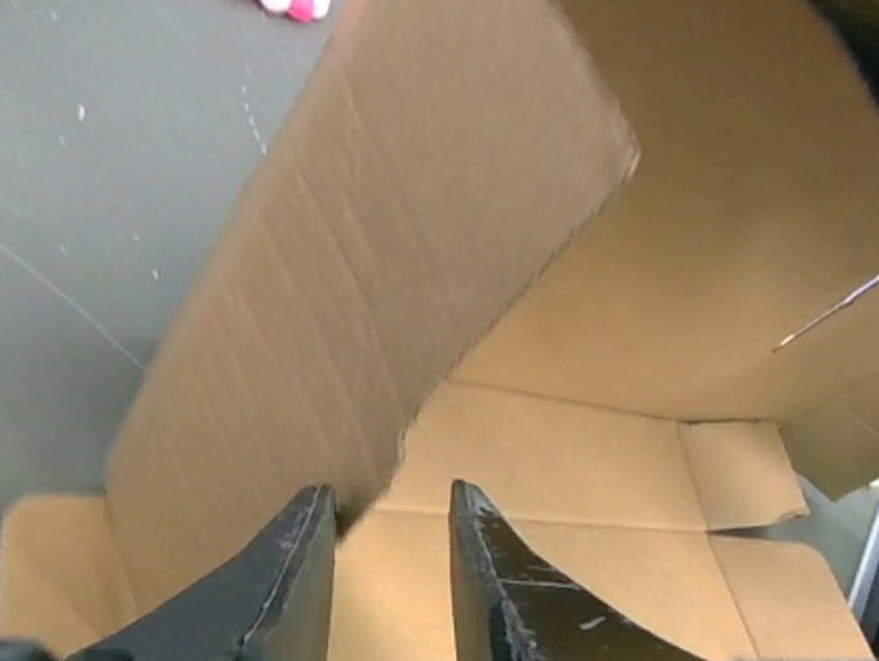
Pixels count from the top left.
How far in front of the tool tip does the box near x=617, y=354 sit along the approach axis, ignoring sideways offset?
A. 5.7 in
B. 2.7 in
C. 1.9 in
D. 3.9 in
A

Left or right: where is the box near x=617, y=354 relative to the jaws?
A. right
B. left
A

